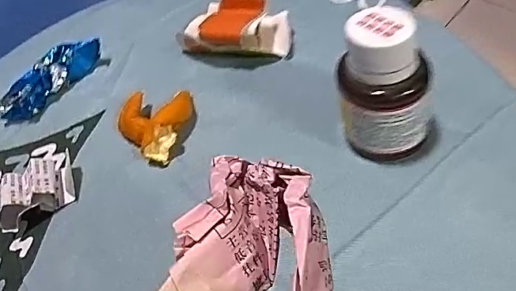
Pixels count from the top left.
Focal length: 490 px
Operator: Is a right pan the correct fix for the blue foil wrapper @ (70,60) being off-centre?
Robot: no
Operator: If this photo were mirrored horizontally, would the blue foil wrapper appear to the left or right of the lid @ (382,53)?
Robot: right
Operator: Which would a tape measure from the camera show a smaller reading for, the blue foil wrapper or the lid?
Robot: the lid
Operator: In a camera coordinate system whose z axis points into the scene, would the lid sit at a higher z than the blue foil wrapper?
Robot: no
Operator: If x were measured leftward from the right edge, which of the lid and the image centre would have the higher x, the object or the centre?
Robot: the centre
